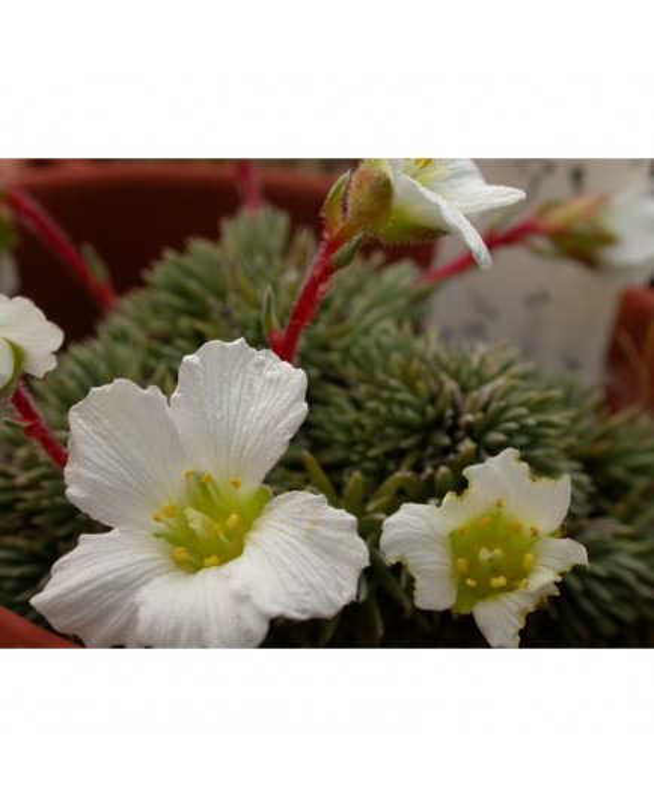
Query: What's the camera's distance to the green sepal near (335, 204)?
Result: approx. 13.0cm
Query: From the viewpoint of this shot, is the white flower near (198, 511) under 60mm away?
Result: no
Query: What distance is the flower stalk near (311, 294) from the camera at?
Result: approx. 13.5cm
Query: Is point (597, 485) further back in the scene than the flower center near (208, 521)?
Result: yes
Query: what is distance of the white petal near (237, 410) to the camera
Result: approx. 12.1cm
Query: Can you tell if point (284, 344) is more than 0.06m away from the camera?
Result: yes
